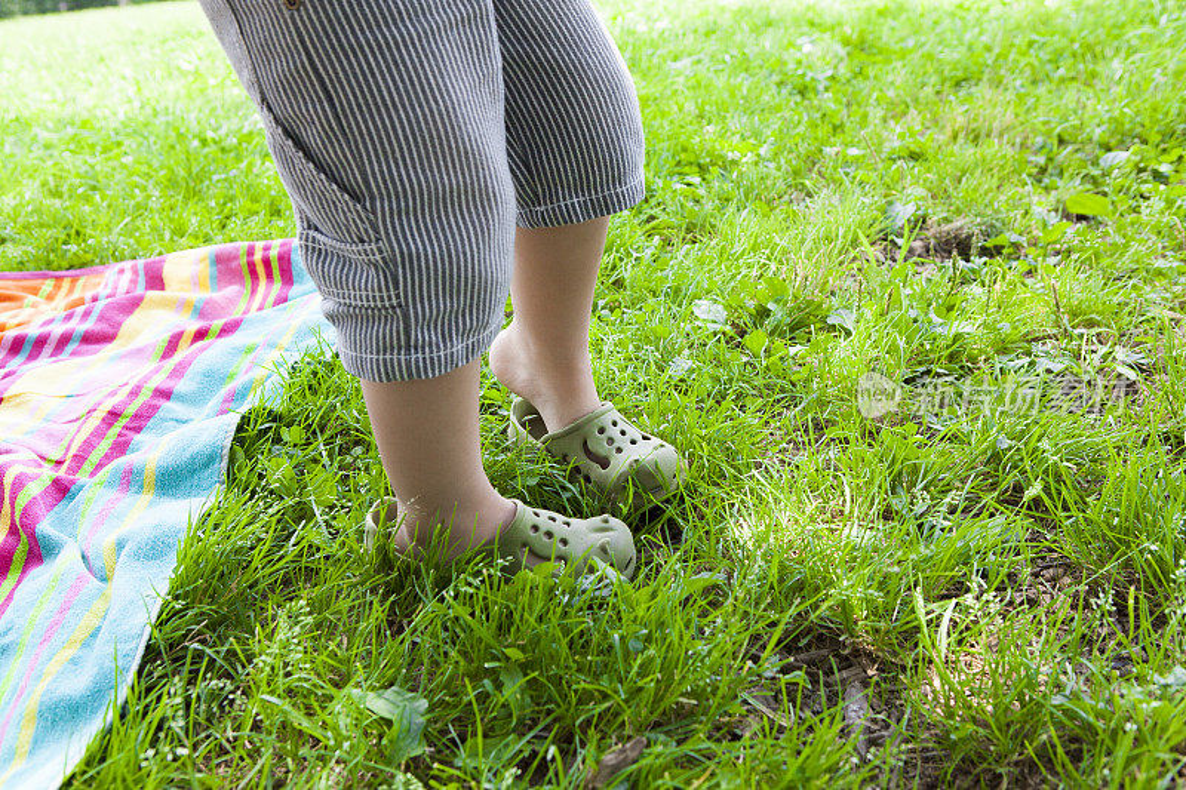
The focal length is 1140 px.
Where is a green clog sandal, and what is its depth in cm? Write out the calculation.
Position in the image: (541, 538)
Edges: (366, 520), (633, 550)
Size in pixels = √((633 − 366)² + (550 − 520)²) = 269 px
Physical size ≈ 16.0 cm
Depth = focal length × physical size ÷ size in pixels = 1140 × 16.0 ÷ 269 = 67.8 cm
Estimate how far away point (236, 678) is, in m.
0.625
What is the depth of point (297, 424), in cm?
82.2
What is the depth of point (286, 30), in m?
0.532
